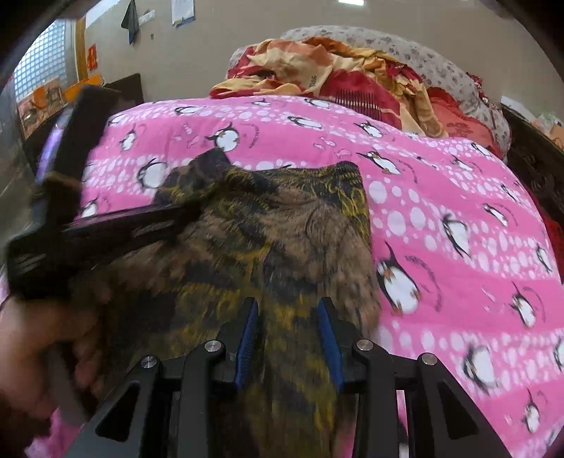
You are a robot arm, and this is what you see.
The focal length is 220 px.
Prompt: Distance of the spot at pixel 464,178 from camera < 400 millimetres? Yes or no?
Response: yes

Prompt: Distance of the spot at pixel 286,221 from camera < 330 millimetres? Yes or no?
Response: yes

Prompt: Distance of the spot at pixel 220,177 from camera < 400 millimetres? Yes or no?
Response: yes

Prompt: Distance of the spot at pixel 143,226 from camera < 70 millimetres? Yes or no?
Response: no

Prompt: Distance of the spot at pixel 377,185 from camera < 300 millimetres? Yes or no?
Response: yes

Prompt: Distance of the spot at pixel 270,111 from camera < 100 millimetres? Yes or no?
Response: no

